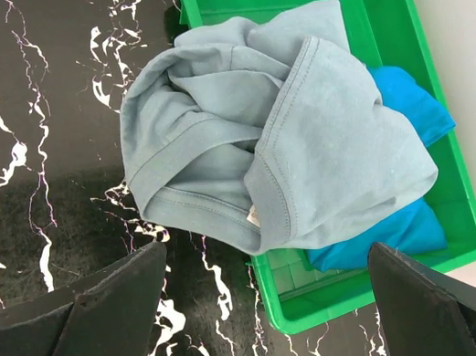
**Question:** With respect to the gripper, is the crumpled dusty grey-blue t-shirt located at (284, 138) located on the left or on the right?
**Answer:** Right.

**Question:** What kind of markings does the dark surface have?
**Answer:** It has irregular white, marble-like veins running across it.

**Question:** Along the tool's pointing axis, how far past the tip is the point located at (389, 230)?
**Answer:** 5.5 in.

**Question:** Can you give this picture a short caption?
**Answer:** Crumpled fabric spilling over a bin

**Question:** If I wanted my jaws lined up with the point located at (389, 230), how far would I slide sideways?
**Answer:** 5.1 in to the right.

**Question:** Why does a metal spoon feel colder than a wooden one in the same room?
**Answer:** Metal conducts heat away from your hand faster than wood does, so it feels colder at the same temperature.

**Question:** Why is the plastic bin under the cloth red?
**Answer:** The bin is actually green, not red.

